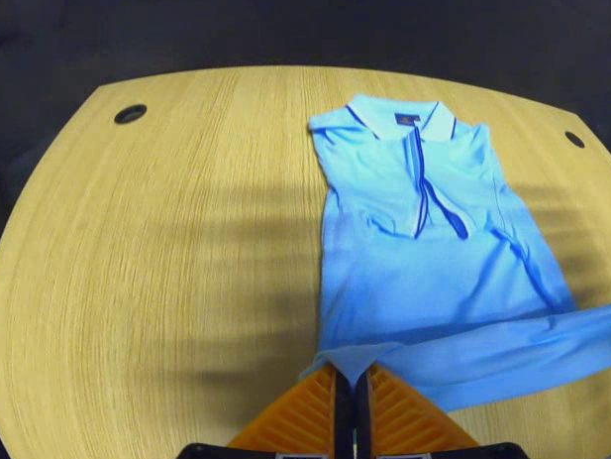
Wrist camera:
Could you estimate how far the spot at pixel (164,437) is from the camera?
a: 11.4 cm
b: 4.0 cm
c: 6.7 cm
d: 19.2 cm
d
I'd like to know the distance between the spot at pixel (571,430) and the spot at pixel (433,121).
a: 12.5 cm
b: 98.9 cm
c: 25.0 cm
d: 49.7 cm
d
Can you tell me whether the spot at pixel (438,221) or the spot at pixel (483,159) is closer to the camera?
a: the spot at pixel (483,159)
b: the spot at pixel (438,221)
b
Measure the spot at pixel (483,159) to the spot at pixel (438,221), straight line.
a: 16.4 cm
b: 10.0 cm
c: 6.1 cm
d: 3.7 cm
a
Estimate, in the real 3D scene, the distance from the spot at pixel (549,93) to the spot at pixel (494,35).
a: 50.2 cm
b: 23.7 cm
b
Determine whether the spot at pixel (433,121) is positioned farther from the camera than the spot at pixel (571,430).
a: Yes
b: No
a
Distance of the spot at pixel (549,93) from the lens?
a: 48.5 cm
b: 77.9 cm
a
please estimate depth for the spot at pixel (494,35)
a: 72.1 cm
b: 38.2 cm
b
